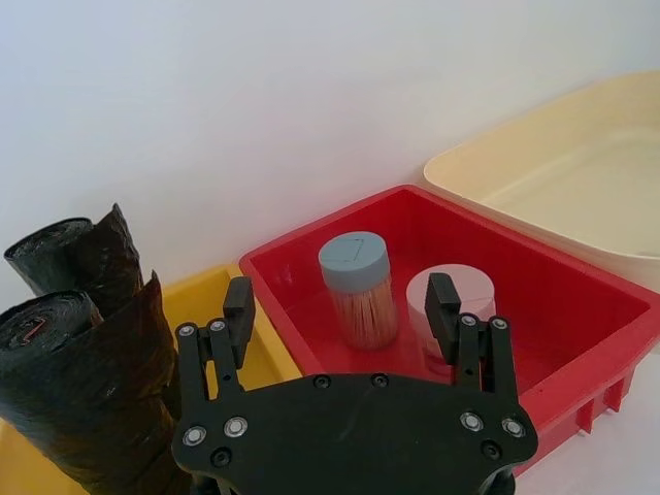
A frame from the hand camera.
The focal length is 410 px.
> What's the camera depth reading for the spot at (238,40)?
Approx. 11.9 inches.
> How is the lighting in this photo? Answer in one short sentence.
The scene is brightly and evenly lit, with a pale wall behind the objects.
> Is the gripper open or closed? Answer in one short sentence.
The gripper is open, with a wide gap between its two fingers.
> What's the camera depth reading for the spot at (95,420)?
Approx. 6.1 inches.
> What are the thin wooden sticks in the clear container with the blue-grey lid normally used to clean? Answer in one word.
Teeth
